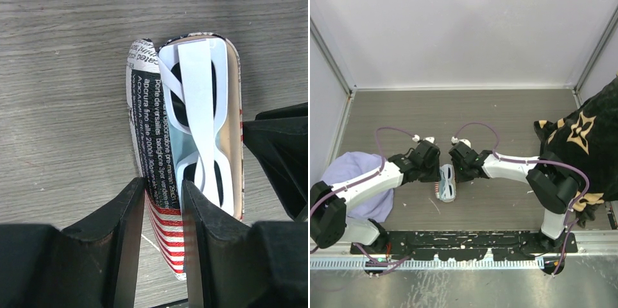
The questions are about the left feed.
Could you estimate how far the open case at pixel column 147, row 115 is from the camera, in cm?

about 13.8 centimetres

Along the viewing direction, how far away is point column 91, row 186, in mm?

about 205 millimetres

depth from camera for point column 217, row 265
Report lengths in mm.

about 51 millimetres

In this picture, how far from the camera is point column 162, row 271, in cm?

about 25.4 centimetres

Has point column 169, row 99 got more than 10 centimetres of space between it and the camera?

yes

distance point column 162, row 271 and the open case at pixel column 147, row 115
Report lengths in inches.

about 7.2 inches

